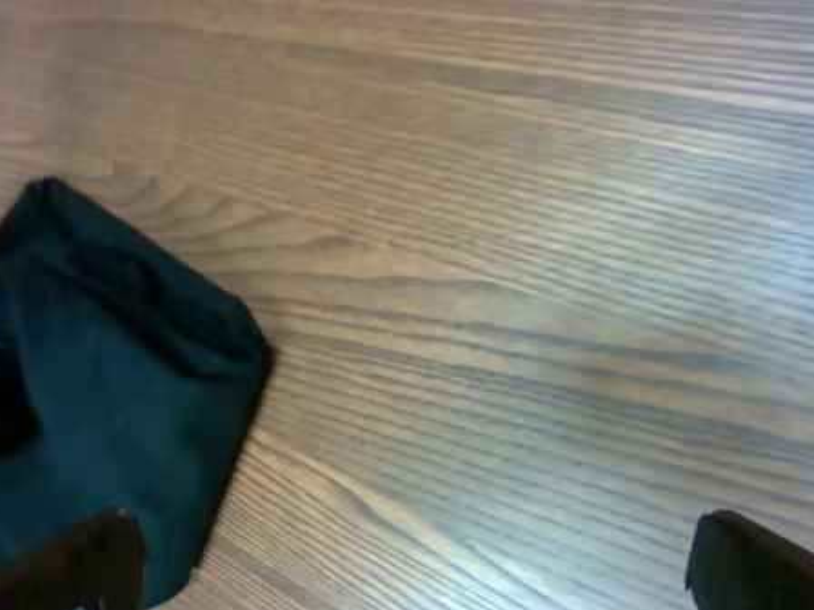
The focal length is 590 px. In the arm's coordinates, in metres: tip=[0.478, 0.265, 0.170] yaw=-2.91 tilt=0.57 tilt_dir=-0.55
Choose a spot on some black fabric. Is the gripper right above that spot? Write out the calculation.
Black fabric: at (140, 347)
Where the gripper would land: (585, 390)
Gap right in the picture ≈ -0.217 m
Gap up in the picture ≈ 0.014 m
Picture right, in the arm's axes = (cos(yaw), sin(yaw)) = (cos(-2.91), sin(-2.91)) = (-0.973, -0.230)
Picture up, in the arm's axes = (-sin(yaw), cos(yaw)) = (0.230, -0.973)
Move = gap right * picture right + gap up * picture up = -0.217 * (-0.973, -0.230) + 0.014 * (0.230, -0.973) = (0.214, 0.036) m
Target = tip + move = (0.478, 0.265) + (0.214, 0.036) = (0.692, 0.301) m
Distance to move = sqrt(0.214^2 + 0.036^2) = 0.217 m
Lined up (within 0.02 m)? 0.217 >= 0.02, so no
